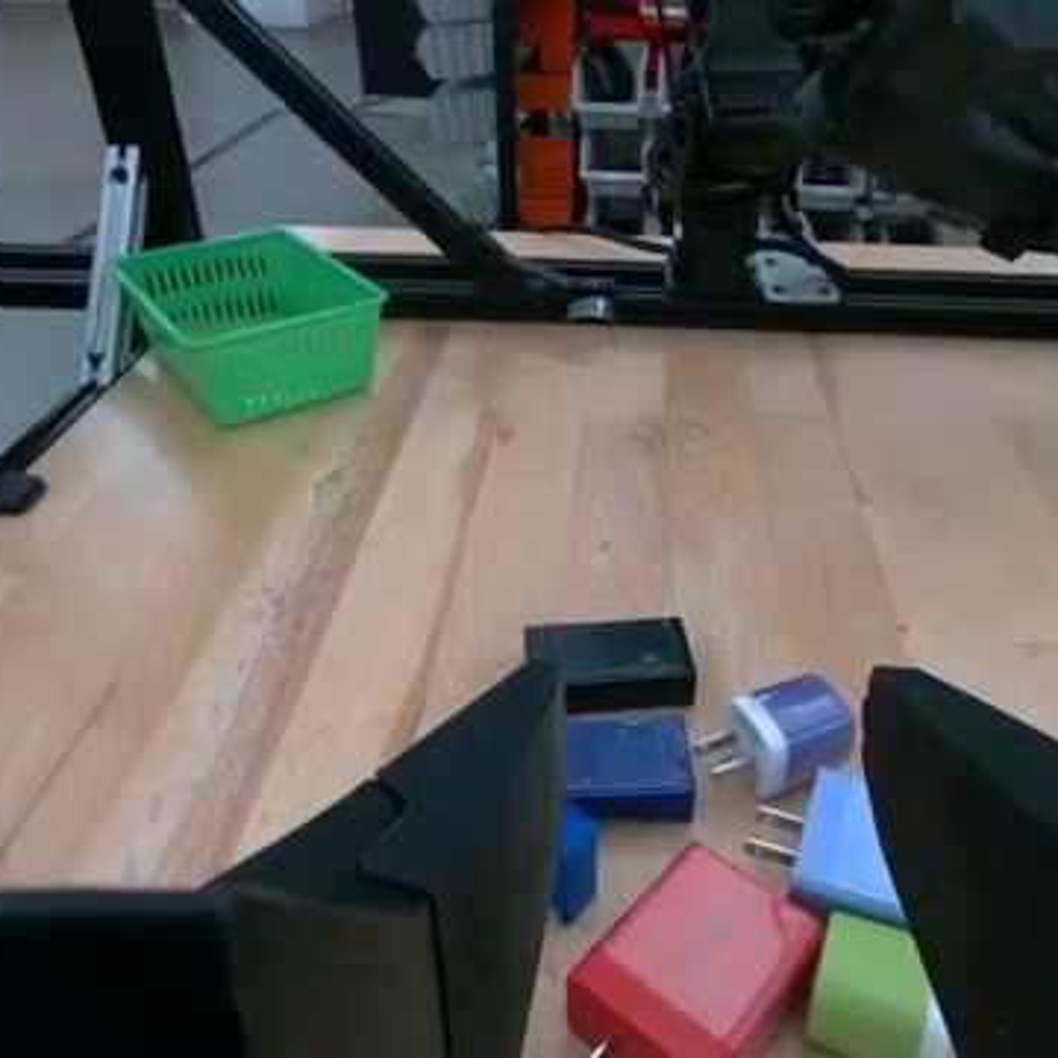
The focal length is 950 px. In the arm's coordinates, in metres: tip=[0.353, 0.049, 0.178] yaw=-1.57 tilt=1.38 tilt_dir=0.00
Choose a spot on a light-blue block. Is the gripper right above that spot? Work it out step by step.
Light-blue block: pixel (850, 847)
Going straight down, the gripper lands: below the picture
Gap right in the picture ≈ 0.055 m
Gap up in the picture ≈ 0.100 m
Picture right, in the arm's axes = (cos(yaw), sin(yaw)) = (cos(-1.57), sin(-1.57)) = (0.001, -1.000)
Picture up, in the arm's axes = (-sin(yaw), cos(yaw)) = (1.000, 0.001)
Move = gap right × picture right + gap up × picture up = 0.055 × (0.001, -1.000) + 0.100 × (1.000, 0.001) = (0.100, -0.055) m
Goal = tip + move = (0.353, 0.049) + (0.100, -0.055) = (0.453, -0.006) m
Length of the move = √(0.100² + (-0.055)²) = 0.114 m
Lined up (within 0.02 m)? 0.114 ≥ 0.02, so no
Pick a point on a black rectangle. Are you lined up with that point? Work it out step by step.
Black rectangle: pixel (609, 659)
Going straight down, the gripper lands: below the picture
Gap right in the picture ≈ -0.014 m
Gap up in the picture ≈ 0.190 m
Picture right, in the arm's axes = (cos(yaw), sin(yaw)) = (cos(-1.57), sin(-1.57)) = (0.001, -1.000)
Picture up, in the arm's axes = (-sin(yaw), cos(yaw)) = (1.000, 0.001)
Move = gap right × picture right + gap up × picture up = -0.014 × (0.001, -1.000) + 0.190 × (1.000, 0.001) = (0.190, 0.014) m
Goal = tip + move = (0.353, 0.049) + (0.190, 0.014) = (0.543, 0.063) m
Length of the move = √(0.190² + 0.014²) = 0.191 m
Lined up (within 0.02 m)? 0.191 ≥ 0.02, so no
